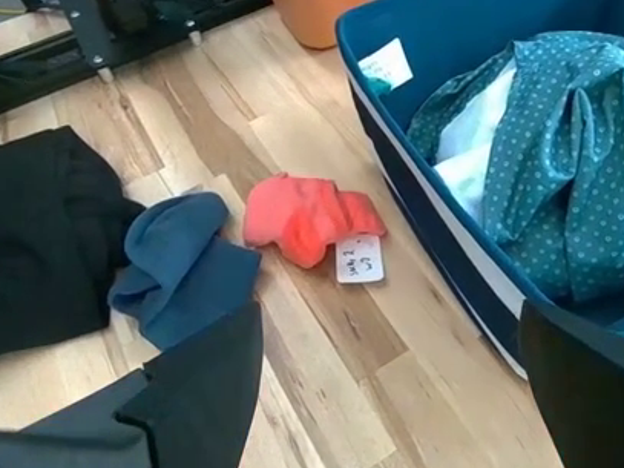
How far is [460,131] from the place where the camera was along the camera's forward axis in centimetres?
36.4

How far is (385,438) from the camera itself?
0.32m

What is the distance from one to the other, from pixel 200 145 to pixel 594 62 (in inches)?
13.76

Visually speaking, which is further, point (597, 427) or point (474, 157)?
point (474, 157)

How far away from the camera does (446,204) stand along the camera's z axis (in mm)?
259

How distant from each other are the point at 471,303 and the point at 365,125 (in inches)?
6.15

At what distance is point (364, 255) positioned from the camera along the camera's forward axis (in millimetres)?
389

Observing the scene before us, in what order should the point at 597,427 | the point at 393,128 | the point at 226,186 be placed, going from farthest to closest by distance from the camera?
the point at 226,186, the point at 393,128, the point at 597,427

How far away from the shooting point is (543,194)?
11.58 inches

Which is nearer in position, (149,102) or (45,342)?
(45,342)

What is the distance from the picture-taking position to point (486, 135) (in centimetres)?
33.6

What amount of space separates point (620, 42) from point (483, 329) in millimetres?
262

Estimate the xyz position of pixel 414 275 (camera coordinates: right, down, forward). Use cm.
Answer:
(8.0, 3.2, 37.8)

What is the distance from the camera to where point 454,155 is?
0.35 metres

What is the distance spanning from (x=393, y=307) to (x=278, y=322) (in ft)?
0.28

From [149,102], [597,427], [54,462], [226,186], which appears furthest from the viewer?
[149,102]

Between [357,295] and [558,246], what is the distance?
0.15m

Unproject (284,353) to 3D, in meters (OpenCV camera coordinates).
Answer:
(-0.019, 0.086, 0.360)

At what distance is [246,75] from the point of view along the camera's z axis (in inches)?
21.57

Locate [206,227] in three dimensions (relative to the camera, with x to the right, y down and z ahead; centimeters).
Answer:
(-8.4, -0.5, 40.5)

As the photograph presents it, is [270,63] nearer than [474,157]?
No

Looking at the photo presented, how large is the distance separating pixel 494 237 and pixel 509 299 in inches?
2.94

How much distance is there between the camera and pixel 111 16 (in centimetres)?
55.9
